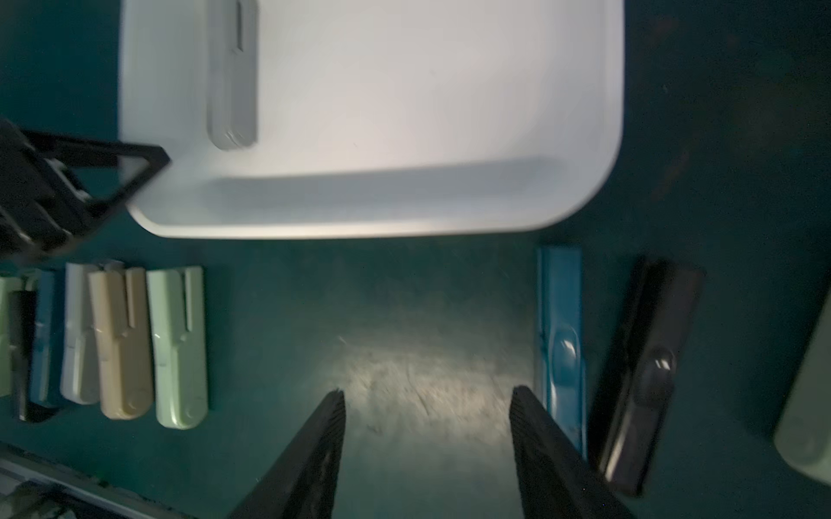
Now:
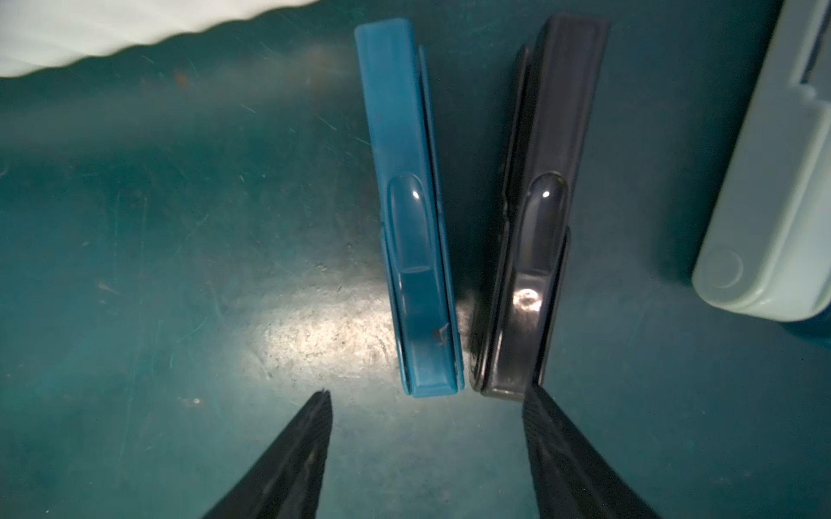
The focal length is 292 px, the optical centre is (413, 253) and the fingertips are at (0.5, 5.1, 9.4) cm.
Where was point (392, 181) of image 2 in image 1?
[558, 332]
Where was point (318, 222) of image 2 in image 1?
[486, 331]
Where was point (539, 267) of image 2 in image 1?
[651, 406]
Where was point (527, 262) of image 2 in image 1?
[643, 401]
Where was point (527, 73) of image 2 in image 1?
[647, 280]
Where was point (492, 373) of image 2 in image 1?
[608, 471]
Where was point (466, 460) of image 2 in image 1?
out of view
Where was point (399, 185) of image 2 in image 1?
[562, 336]
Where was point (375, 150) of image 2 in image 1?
[551, 313]
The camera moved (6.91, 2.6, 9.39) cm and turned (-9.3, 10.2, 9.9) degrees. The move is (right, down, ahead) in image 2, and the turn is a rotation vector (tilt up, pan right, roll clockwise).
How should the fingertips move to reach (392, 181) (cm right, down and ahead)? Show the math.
Match in image 1: (558, 332)
Lens distortion: small
Corrected for the turn = (558, 332) rotated by (9.3, -10.2, -9.9) degrees = (502, 260)
Shift in x = 502 − 392 = 110 px
Pixels from centre = 502 − 413 = 89 px
Depth = (focal length × move right − pixels from centre × move ahead) / shift = (292 × 6.91 − 89 × 9.39) / 110 = (2017.72 − 835.71) / 110 = 1182.01 / 110 = 10.7 cm
Right of the camera ≈ -0.7 cm
Down from the camera ≈ -2.5 cm
Offset = (right, down, depth) − fingertips = (-0.7, -2.5, 10.7) − (0.5, 5.1, 9.4) = (-1.2, -7.6, 1.3) cm
Would closing now pinch that exact spot? no
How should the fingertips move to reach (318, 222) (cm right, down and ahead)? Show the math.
Match in image 1: (486, 331)
Lens distortion: small
Corrected for the turn = (486, 331) rotated by (9.3, -10.2, -9.9) degrees = (439, 272)
Shift in x = 439 − 318 = 121 px
Pixels from centre = 439 − 413 = 26 px
Depth = (focal length × move right − pixels from centre × move ahead) / shift = (292 × 6.91 − 26 × 9.39) / 121 = (2017.72 − 244.14) / 121 = 1773.58 / 121 = 14.7 cm
Right of the camera ≈ -4.8 cm
Down from the camera ≈ -1.4 cm
Offset = (right, down, depth) − fingertips = (-4.8, -1.4, 14.7) − (0.5, 5.1, 9.4) = (-5.3, -6.5, 5.3) cm
Would closing now pinch that exact spot? no
